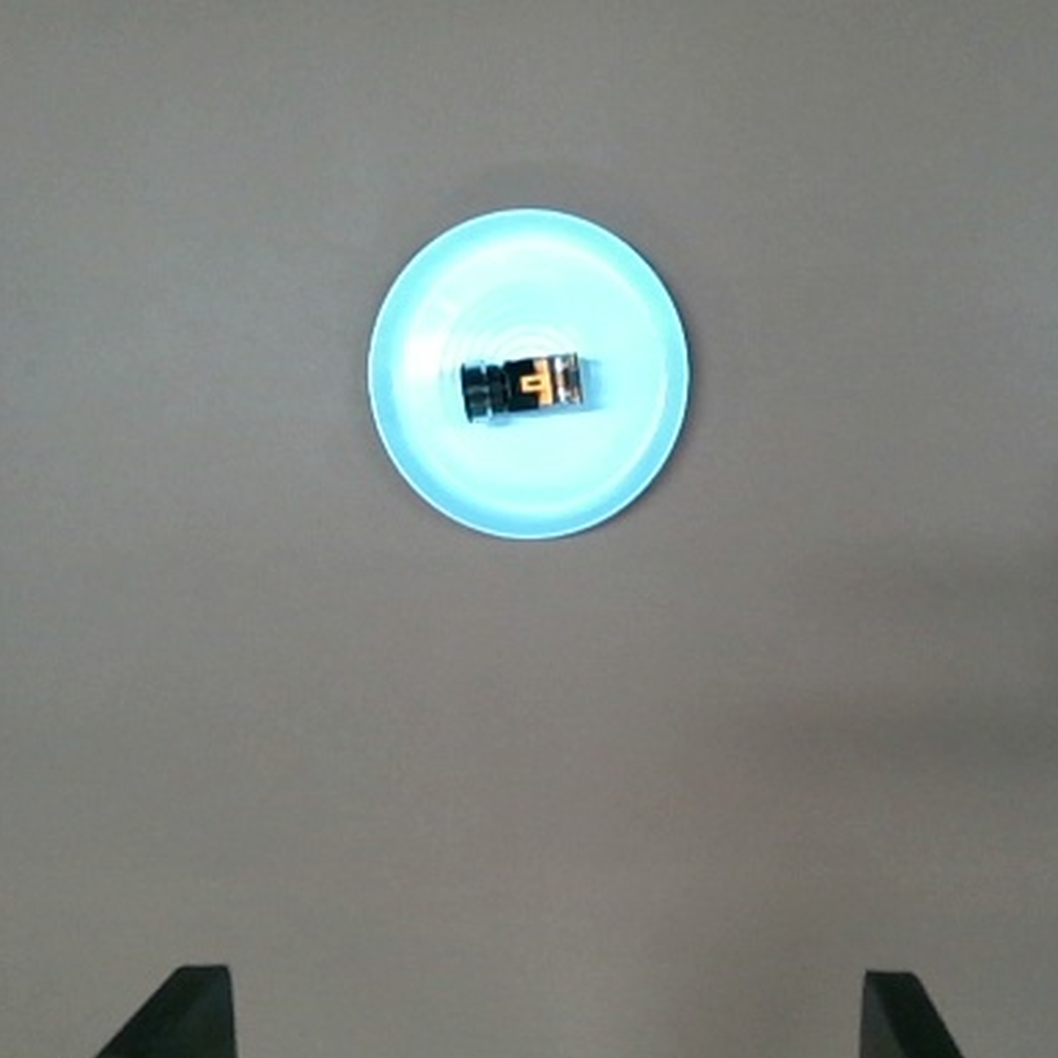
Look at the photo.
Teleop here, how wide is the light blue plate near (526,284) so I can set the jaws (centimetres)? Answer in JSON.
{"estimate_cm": 18.5}
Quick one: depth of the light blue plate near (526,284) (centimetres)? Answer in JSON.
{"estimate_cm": 61.3}
